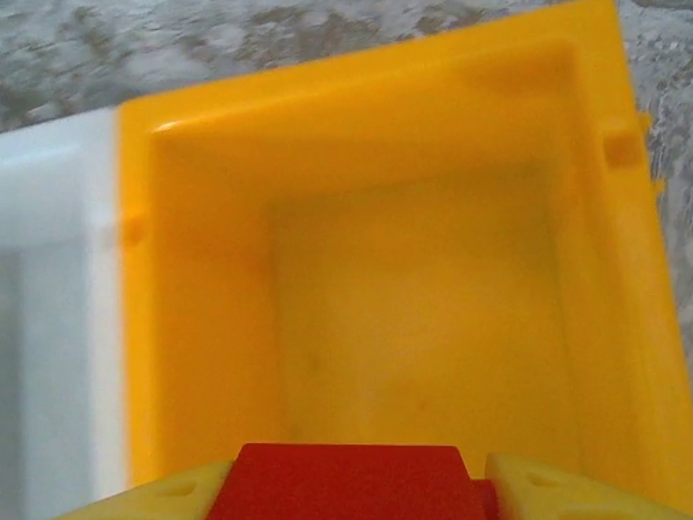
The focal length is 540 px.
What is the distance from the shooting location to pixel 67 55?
0.25 m

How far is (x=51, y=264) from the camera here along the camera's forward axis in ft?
0.75

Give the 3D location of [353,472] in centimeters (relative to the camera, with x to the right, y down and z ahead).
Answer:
(0.1, 2.9, 7.1)

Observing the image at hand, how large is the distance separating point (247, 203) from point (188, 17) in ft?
0.35

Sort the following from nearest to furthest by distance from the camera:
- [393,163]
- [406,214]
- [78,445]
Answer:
1. [393,163]
2. [406,214]
3. [78,445]

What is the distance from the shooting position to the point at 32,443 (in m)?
0.22

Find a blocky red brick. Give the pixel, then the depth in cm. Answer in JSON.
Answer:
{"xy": [353, 509], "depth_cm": 6.3}

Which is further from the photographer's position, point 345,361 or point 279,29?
point 279,29

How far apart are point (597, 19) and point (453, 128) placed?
0.04 m

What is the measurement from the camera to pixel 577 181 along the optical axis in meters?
0.13

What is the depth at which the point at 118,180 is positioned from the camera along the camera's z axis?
13.6 cm

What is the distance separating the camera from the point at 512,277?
180mm

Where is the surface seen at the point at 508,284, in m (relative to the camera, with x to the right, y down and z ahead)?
(0.055, 0.008, 0.180)

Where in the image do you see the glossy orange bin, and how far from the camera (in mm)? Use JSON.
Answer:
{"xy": [605, 297], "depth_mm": 110}

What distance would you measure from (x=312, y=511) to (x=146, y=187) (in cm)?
9.6

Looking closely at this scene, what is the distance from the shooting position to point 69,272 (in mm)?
227

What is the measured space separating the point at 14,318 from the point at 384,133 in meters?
0.18

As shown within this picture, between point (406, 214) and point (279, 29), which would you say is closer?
point (406, 214)

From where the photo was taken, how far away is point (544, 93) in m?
0.13
